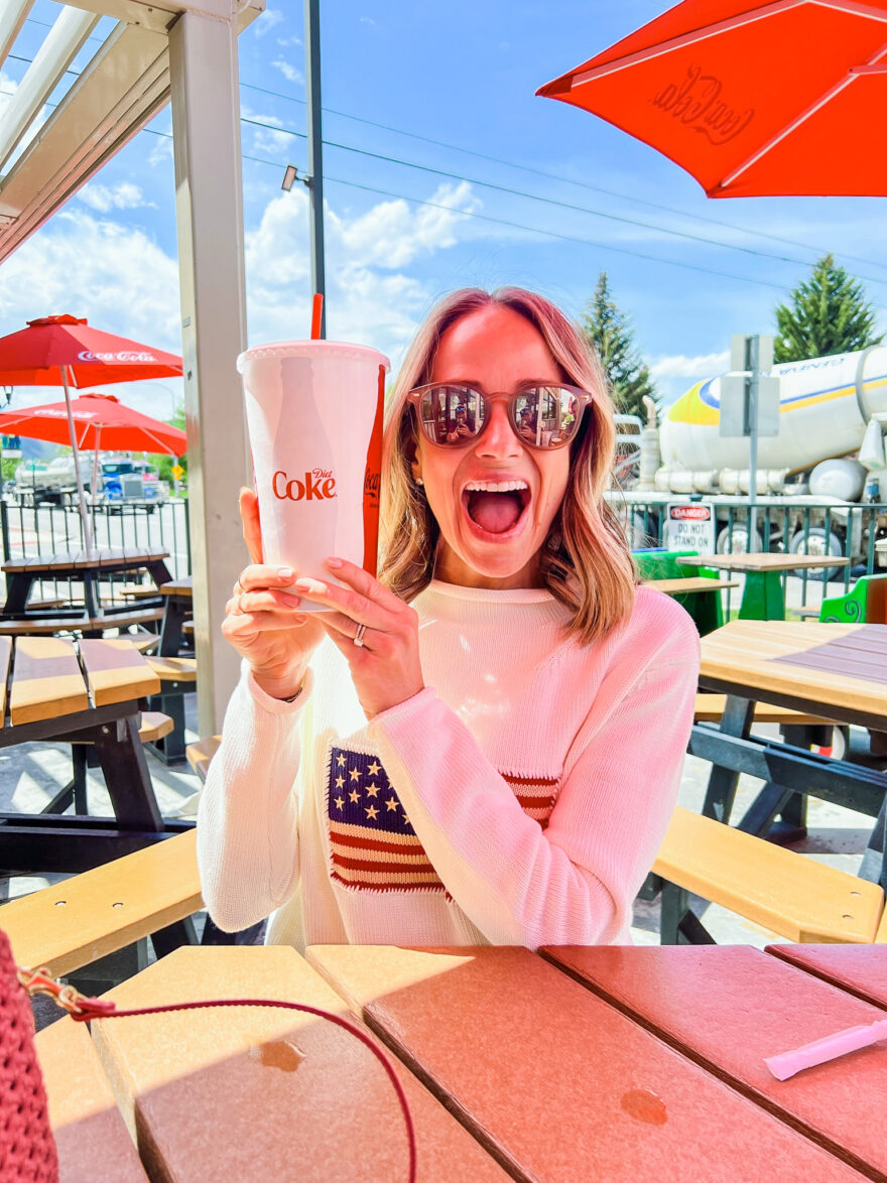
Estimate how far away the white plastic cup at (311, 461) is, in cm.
82.1
